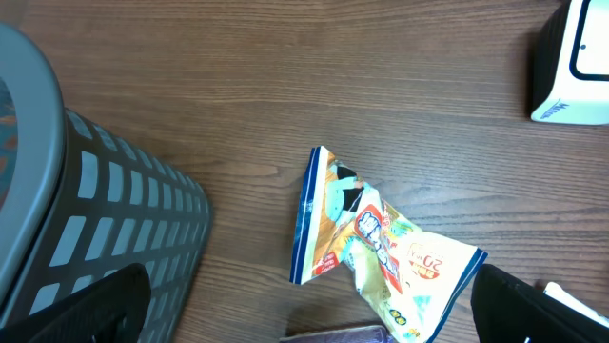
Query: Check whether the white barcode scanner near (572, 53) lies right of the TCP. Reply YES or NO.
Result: YES
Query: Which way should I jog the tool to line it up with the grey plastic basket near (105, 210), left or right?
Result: left
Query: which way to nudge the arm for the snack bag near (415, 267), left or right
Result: right
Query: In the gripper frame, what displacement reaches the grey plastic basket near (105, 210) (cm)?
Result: left 12.0 centimeters; down 2.9 centimeters; forward 8.4 centimeters
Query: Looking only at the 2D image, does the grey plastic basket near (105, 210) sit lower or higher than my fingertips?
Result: higher
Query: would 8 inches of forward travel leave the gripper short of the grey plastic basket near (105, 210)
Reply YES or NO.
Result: NO
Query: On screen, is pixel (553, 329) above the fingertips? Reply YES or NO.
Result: NO
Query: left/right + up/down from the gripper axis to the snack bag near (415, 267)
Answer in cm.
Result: right 11.2 centimeters; down 15.4 centimeters
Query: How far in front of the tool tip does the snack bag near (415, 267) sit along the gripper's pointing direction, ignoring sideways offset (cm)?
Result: 17.0 centimeters
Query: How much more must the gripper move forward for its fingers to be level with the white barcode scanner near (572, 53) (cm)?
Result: 24.8 centimeters
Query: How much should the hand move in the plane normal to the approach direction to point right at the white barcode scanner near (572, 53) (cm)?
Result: right 25.9 centimeters; up 4.5 centimeters
